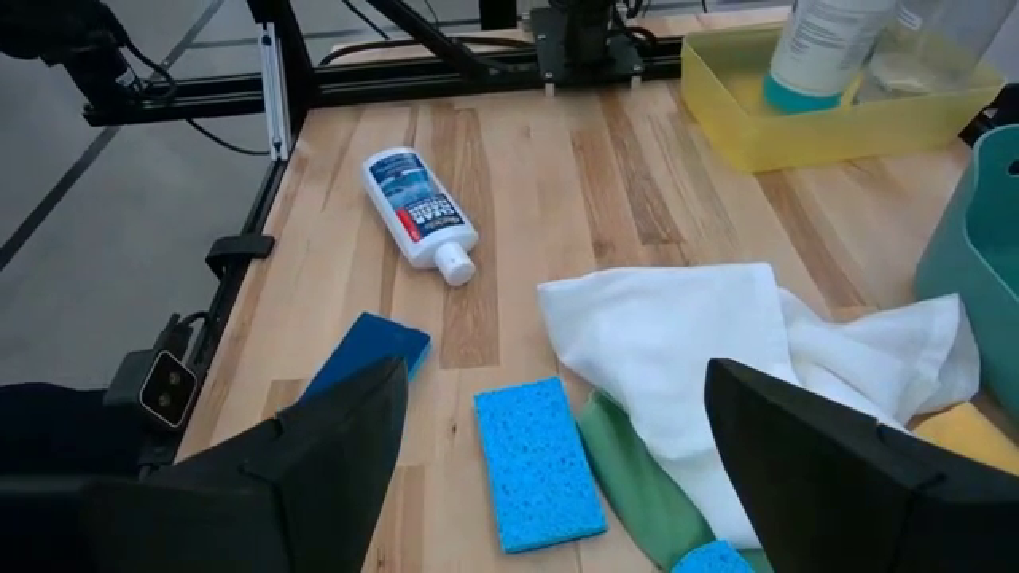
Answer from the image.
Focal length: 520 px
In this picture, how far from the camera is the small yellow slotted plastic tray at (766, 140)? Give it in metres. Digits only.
0.493
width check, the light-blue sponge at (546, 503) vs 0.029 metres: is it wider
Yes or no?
Yes
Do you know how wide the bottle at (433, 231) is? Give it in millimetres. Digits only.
63
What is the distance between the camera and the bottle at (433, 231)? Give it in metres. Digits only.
0.449
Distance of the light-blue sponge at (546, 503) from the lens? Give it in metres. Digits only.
0.311
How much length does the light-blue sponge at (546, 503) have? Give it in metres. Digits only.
0.103
